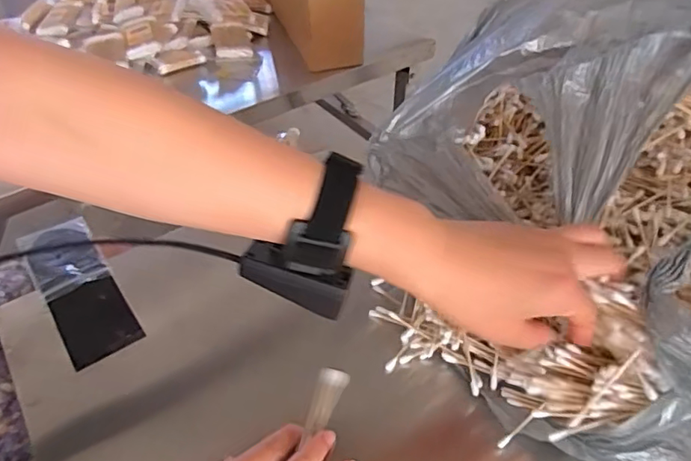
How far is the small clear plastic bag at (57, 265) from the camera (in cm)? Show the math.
Edges: (31, 278), (97, 249)
Physical size ≈ 7.1 cm
Size in pixels = √((97 - 31)² + (278 - 249)²) = 72 px
Focal length ≈ 560 px
Distance from the camera = focal length · physical size / size in pixels = 560 · 7.1 / 72 = 55.2 cm
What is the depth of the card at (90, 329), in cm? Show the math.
Edges: (62, 342), (130, 307)
Physical size ≈ 6.7 cm
Size in pixels = √((130 - 62)² + (342 - 307)²) = 76 px
Distance from the camera = focal length · physical size / size in pixels = 560 · 6.7 / 76 = 49.4 cm
